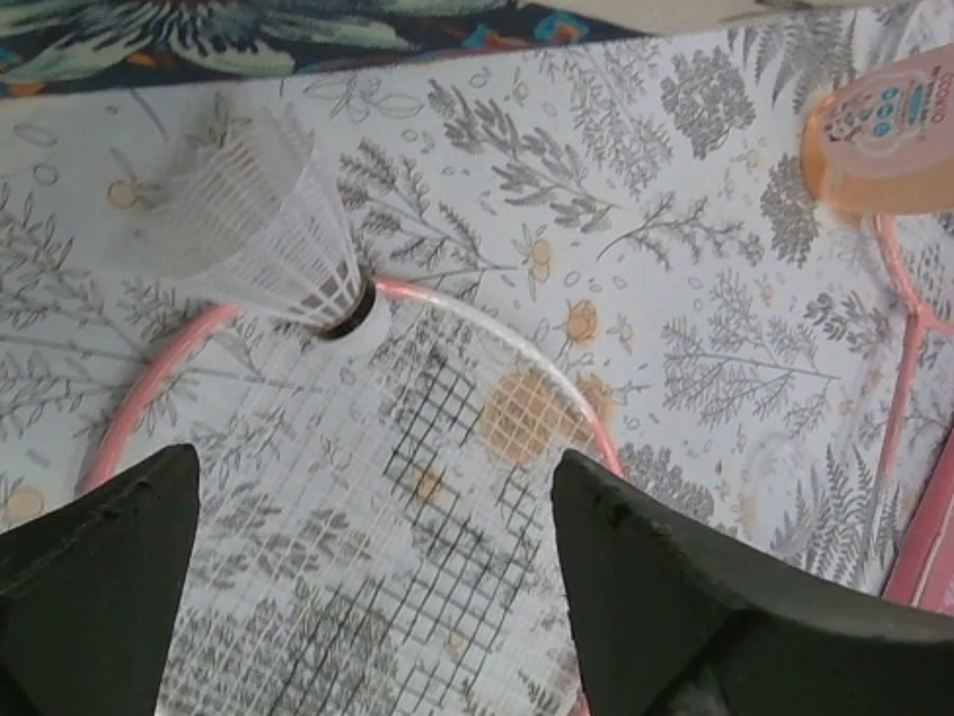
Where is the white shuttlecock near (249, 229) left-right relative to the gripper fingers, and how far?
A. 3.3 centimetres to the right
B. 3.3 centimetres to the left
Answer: B. 3.3 centimetres to the left
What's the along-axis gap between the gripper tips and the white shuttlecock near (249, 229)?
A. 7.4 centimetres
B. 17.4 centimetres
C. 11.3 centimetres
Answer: A. 7.4 centimetres
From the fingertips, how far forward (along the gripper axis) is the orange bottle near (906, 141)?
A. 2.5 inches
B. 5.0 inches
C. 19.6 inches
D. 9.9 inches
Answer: D. 9.9 inches
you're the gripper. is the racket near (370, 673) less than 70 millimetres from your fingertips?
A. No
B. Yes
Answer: A. No
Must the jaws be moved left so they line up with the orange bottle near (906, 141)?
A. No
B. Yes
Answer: A. No
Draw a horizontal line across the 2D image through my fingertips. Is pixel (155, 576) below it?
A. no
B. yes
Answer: B. yes
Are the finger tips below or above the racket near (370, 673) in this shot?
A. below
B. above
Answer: B. above
